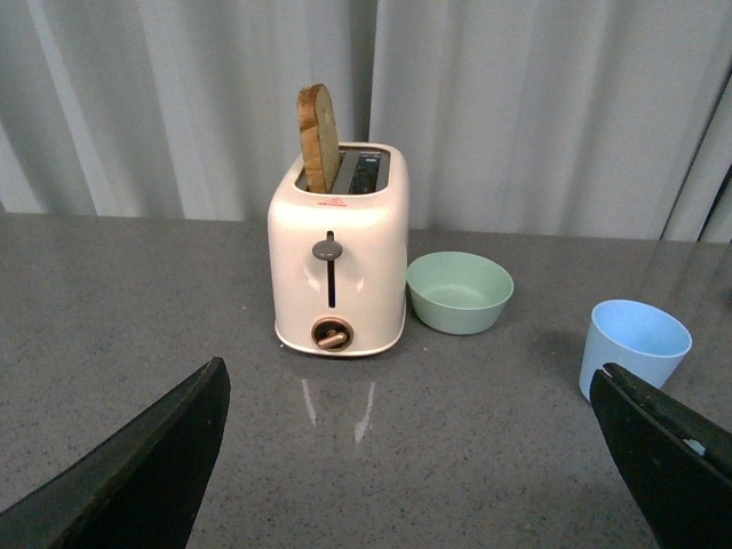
Input: Work out how far the toaster at pixel x=340, y=263 is from the camera's viewpoint.
(a) 723 mm
(b) 386 mm
(c) 1355 mm
Output: (b)
Input: Work out how far the spot at x=88, y=406 is from the camera's viewpoint.
(a) 405 mm
(b) 1605 mm
(c) 1014 mm
(d) 641 mm
Output: (a)
Input: Work out how far the spot at x=471, y=195 is from the camera's viewpoint.
(a) 1516 mm
(b) 695 mm
(c) 1027 mm
Output: (b)
Input: Work out how far the spot at x=654, y=421 is from the camera's viewpoint.
(a) 81 mm
(b) 174 mm
Output: (a)
Input: Work out how far the spot at x=23, y=283 is from the camera's viewpoint.
(a) 585 mm
(b) 405 mm
Output: (a)
Input: Work out how far the spot at x=410, y=380 is from the camera's viewpoint.
(a) 301 mm
(b) 440 mm
Output: (b)
Input: I'd like the distance from the camera to the spot at x=414, y=42.
(a) 577 mm
(b) 337 mm
Output: (a)
